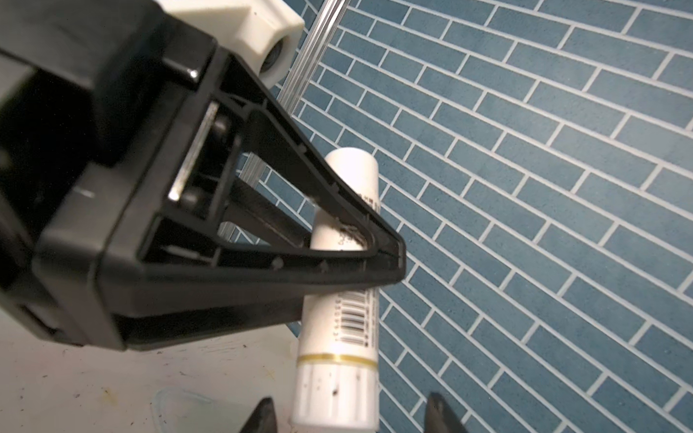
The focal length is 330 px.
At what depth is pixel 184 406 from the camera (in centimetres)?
39.4

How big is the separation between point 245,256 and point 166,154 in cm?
2.5

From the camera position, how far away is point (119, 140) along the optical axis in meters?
0.063

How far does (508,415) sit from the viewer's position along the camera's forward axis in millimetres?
476

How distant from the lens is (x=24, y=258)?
0.065m

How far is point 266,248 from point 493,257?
507mm

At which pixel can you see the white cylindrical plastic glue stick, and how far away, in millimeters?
[339,328], 94 millimeters

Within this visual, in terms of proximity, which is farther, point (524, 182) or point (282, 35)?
point (524, 182)

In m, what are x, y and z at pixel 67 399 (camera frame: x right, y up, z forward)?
(-0.284, -0.174, 0.332)

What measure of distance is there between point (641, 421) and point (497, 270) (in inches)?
9.12

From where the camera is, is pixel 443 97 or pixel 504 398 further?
pixel 443 97

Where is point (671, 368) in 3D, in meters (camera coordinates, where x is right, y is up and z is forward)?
(0.394, -0.171, 0.396)

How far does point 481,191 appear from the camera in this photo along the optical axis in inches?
21.15

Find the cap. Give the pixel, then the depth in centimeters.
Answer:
(326, 382), 8.9 centimeters

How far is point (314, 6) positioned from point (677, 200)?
0.685m

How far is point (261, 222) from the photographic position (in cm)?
12.7

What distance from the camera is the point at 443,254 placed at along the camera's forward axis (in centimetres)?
55.5

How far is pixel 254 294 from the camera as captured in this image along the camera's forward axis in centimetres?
8.0
